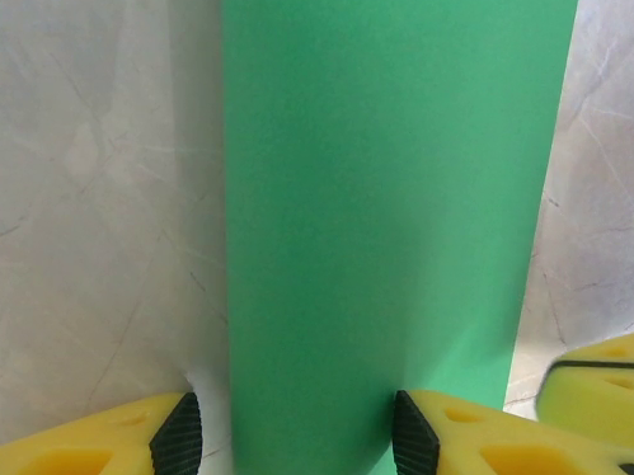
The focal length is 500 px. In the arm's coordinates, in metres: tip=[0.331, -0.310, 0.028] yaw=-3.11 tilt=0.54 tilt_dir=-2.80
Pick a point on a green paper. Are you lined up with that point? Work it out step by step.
Green paper: pixel (386, 174)
Spot straight below the gripper: (285, 405)
Offset right in the image ≈ 0.021 m
Offset up in the image ≈ 0.043 m
Image right, in the arm's axes = (cos(yaw), sin(yaw)) = (cos(-3.11), sin(-3.11)) = (-1.000, -0.032)
Image up, in the arm's axes = (-sin(yaw), cos(yaw)) = (0.032, -1.000)
Move = offset right · image right + offset up · image up = 0.021 · (-1.000, -0.032) + 0.043 · (0.032, -1.000) = (-0.020, -0.044) m
Goal = tip + move = (0.331, -0.310) + (-0.020, -0.044) = (0.311, -0.354) m
Length of the move = √((-0.020)² + (-0.044)²) = 0.048 m
Lined up (within 0.02 m)? 0.048 ≥ 0.02, so no
